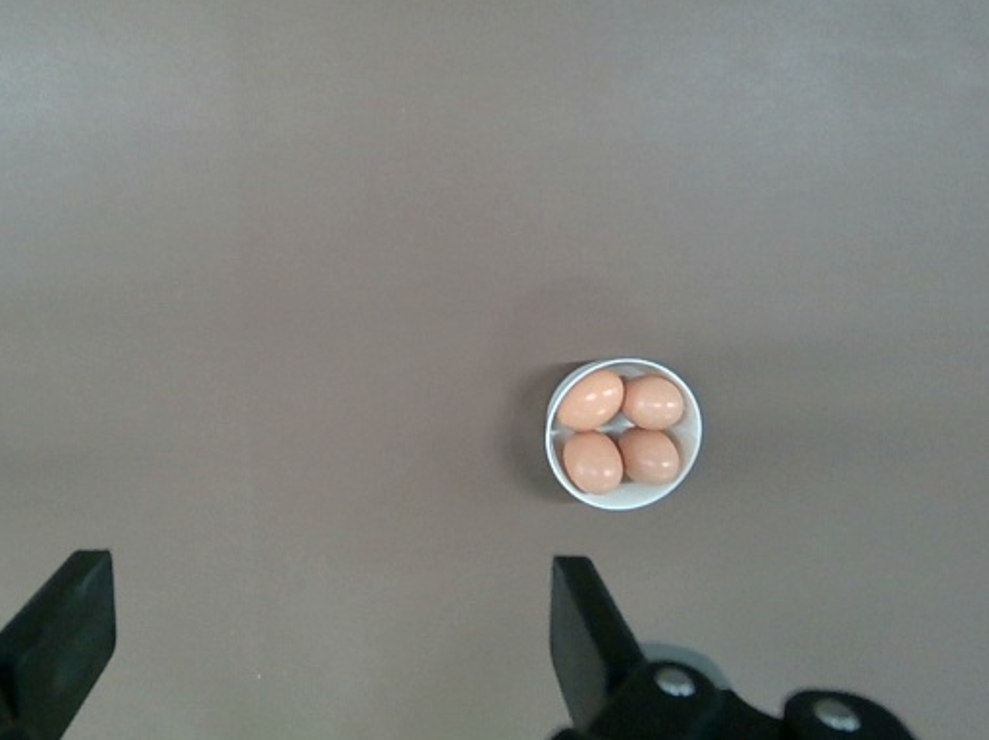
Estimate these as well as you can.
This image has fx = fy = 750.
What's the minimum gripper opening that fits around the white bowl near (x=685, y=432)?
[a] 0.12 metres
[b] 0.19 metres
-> a
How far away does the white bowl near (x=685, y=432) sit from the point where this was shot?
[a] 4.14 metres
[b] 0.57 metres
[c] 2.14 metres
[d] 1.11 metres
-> b
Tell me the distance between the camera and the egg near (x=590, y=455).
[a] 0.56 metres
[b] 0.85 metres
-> a
